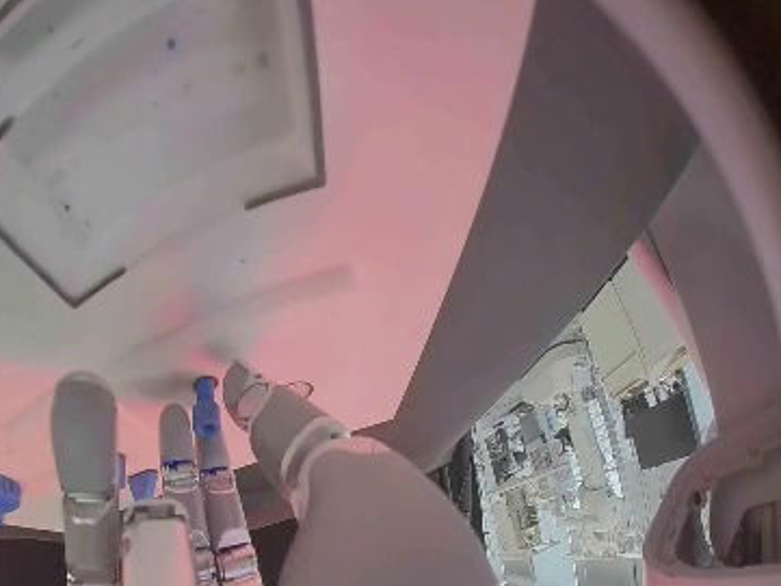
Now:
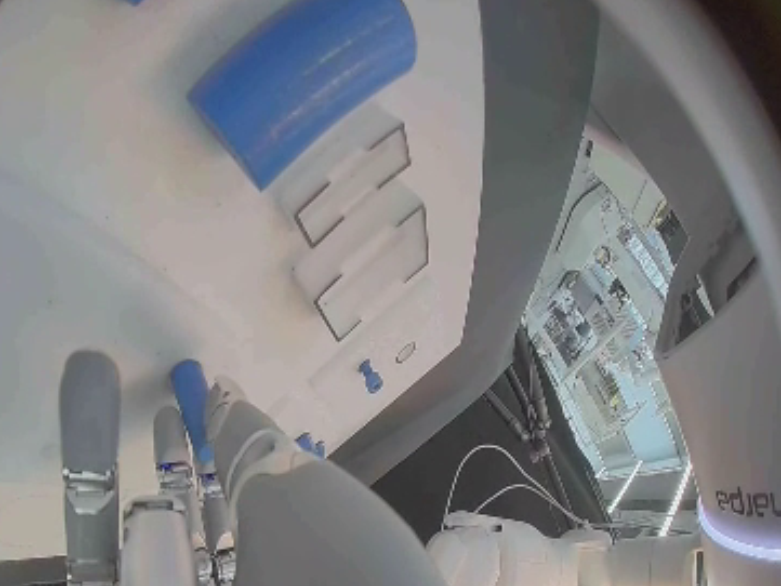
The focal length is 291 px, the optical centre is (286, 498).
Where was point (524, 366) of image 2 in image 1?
[460, 471]
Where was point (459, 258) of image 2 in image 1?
[422, 272]
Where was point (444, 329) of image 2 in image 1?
[370, 387]
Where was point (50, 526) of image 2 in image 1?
out of view
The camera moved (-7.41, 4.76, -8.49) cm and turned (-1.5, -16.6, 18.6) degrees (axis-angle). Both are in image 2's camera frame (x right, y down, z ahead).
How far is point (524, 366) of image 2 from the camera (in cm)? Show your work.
Match in image 1: (460, 471)
Lens distortion: too large to triangulate
Depth by eye ≈ 54.7 cm
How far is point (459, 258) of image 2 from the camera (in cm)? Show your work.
Match in image 1: (422, 272)
Lens distortion: too large to triangulate
Depth by eye ≈ 16.5 cm
